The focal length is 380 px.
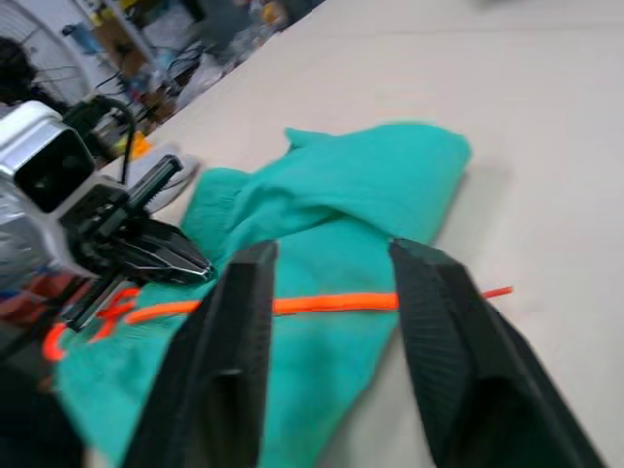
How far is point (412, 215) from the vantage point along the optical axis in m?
0.164

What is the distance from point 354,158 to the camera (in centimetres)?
19.2

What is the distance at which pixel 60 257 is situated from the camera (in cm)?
23.6

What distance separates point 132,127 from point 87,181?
2.33 inches

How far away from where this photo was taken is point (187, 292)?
8.46 inches

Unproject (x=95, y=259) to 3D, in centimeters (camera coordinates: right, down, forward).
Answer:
(-13.3, 1.7, 23.1)

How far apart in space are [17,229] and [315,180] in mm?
192

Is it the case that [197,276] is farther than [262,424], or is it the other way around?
[197,276]

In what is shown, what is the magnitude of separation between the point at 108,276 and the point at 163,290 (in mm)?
41

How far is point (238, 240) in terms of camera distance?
210 millimetres

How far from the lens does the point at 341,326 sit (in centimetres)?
14.2

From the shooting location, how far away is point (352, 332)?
5.51 inches

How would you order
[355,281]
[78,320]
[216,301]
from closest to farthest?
[216,301], [355,281], [78,320]

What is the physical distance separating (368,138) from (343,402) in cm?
12.8

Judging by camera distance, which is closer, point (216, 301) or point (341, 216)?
point (216, 301)

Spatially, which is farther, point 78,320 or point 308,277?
point 78,320

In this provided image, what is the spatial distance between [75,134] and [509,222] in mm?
227

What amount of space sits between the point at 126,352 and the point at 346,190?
13.6 cm

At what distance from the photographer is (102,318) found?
0.239 meters

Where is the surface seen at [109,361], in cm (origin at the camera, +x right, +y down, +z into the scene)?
(-10.1, 6.4, 18.8)

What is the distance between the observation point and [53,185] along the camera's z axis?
0.205 metres

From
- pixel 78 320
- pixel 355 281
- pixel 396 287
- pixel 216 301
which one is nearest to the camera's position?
pixel 216 301

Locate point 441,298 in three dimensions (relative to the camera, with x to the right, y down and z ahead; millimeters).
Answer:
(24, 12, 70)
